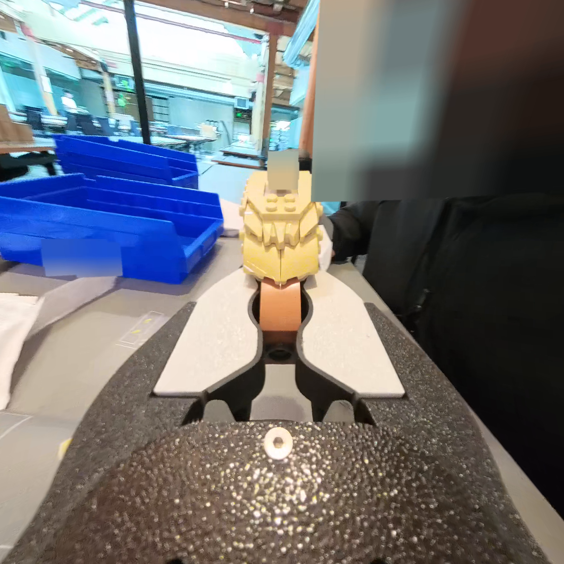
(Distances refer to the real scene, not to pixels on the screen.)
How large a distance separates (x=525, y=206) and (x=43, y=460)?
410 mm

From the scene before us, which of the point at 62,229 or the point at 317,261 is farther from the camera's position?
the point at 62,229

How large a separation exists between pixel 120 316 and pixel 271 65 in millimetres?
6113

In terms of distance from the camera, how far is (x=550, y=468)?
7.89 inches

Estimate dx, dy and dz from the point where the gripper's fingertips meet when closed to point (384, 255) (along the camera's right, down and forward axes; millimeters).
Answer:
(177, -36, 266)

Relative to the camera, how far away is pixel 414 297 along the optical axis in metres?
0.342

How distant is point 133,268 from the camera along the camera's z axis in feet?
1.141

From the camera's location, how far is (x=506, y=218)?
240 mm

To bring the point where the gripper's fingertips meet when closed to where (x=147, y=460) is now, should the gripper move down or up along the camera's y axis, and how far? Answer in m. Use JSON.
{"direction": "down", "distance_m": 0.046}

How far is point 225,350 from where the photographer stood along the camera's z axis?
73 millimetres

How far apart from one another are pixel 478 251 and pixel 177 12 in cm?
649.1

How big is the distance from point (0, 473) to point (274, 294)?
17.3cm

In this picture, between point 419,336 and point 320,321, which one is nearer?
point 320,321

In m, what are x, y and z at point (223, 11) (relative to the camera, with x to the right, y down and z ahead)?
(-1.030, -4.794, 4.200)

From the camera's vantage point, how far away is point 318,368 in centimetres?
6.9

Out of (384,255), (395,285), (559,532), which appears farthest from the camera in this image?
(384,255)

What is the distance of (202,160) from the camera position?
4.871 m

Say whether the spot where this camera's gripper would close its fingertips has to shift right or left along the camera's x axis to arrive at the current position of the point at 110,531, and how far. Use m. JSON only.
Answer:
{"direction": "left", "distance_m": 0.027}

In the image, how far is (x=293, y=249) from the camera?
100 millimetres

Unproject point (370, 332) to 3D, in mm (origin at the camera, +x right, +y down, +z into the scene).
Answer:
(30, 17, 80)

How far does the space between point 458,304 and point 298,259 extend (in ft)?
0.868

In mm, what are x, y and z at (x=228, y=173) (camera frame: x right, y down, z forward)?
(-476, -966, 2100)

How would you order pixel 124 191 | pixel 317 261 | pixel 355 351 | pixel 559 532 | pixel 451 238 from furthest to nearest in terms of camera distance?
1. pixel 124 191
2. pixel 451 238
3. pixel 559 532
4. pixel 317 261
5. pixel 355 351

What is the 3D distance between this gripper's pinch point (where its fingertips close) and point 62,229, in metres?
0.343

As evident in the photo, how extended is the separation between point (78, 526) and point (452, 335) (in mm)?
335

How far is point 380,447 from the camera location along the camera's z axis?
0.048m
